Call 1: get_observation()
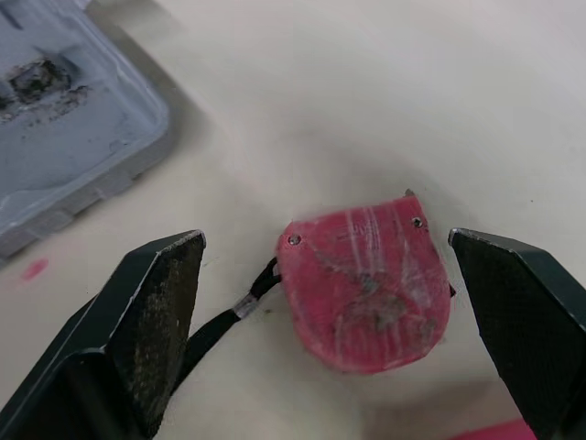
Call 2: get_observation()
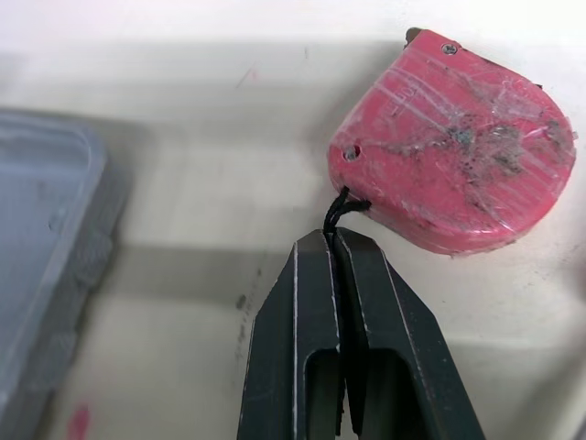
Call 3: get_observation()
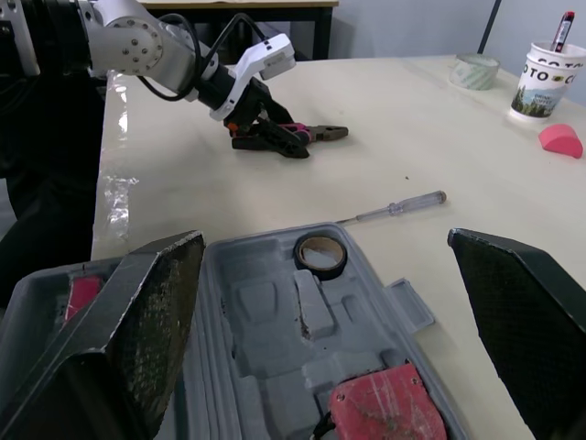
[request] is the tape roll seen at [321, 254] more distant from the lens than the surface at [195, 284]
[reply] yes
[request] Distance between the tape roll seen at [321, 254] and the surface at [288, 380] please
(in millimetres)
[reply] 106
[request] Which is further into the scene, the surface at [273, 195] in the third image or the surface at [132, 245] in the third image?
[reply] surface at [273, 195] in the third image
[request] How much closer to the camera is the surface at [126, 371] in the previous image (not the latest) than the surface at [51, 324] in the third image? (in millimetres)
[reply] 148
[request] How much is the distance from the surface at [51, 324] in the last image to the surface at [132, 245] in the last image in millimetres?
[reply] 86
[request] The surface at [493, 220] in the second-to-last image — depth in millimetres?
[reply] 85
